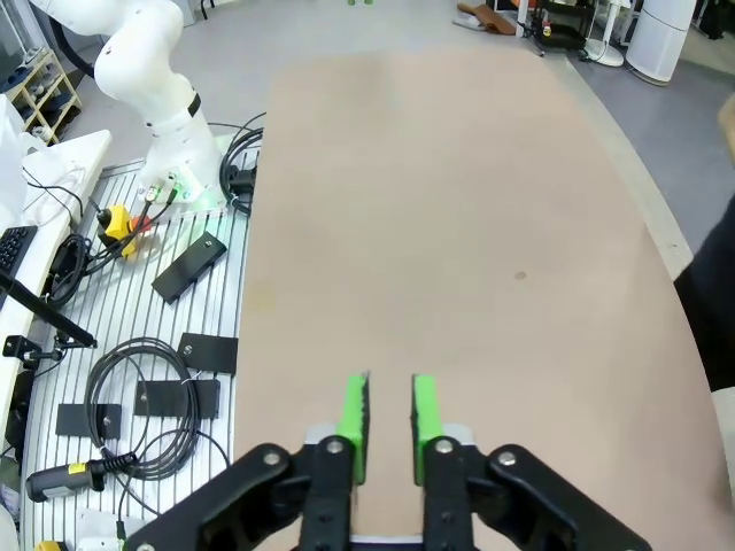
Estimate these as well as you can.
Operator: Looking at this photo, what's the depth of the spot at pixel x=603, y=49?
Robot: About 226.5 centimetres
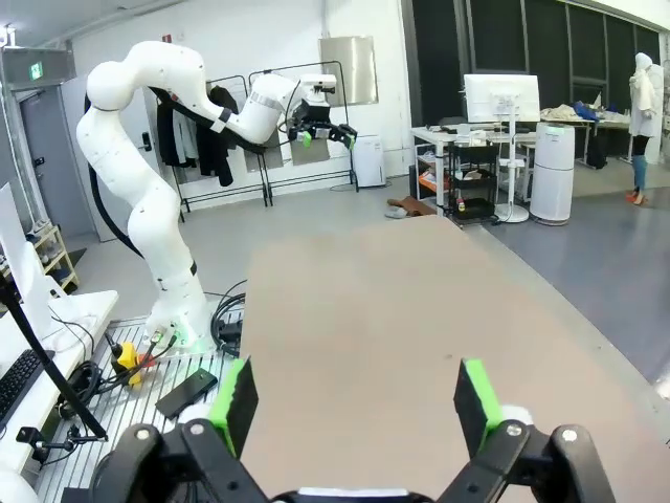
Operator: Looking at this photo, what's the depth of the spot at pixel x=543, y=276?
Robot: About 221.1 centimetres
